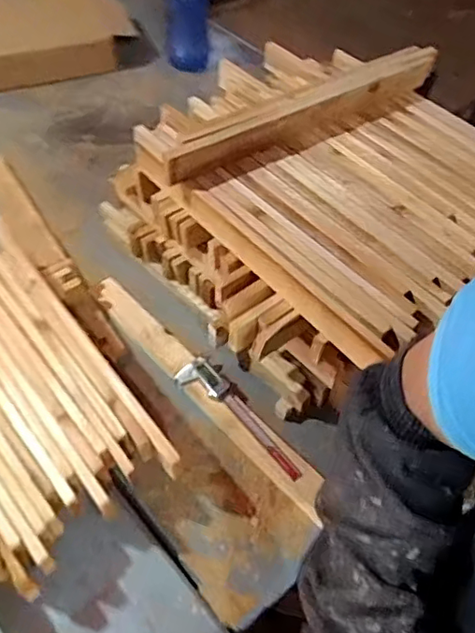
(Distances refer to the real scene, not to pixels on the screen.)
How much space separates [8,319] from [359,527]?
22.25 inches

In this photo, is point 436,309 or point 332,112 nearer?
point 436,309

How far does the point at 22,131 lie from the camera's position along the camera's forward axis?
121.9 centimetres

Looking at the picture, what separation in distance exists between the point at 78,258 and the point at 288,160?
0.404 meters

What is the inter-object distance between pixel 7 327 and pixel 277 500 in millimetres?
429

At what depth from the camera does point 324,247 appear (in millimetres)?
723

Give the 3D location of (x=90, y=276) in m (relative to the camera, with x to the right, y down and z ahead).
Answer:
(-0.252, -0.069, 0.990)

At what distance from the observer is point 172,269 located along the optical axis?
3.017ft

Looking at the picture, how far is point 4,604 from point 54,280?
1.478 ft

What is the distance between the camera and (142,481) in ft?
2.475

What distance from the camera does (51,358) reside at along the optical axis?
74.9 centimetres

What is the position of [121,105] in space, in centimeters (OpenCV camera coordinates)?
(-25.9, -47.2, 129.0)

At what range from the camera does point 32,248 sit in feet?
3.284

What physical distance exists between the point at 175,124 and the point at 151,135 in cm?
4.2

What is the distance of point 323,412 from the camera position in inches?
33.22

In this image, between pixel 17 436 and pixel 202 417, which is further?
pixel 202 417

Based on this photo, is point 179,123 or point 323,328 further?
point 179,123

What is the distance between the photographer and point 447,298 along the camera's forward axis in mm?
681

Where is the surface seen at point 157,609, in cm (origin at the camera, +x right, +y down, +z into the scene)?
(-9.2, 33.8, 66.1)

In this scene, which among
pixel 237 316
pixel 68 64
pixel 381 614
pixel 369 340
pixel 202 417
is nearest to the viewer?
pixel 381 614

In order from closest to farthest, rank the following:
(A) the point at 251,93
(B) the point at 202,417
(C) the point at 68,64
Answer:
(B) the point at 202,417, (A) the point at 251,93, (C) the point at 68,64

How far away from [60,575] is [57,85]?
1047mm

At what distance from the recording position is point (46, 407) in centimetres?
70.9
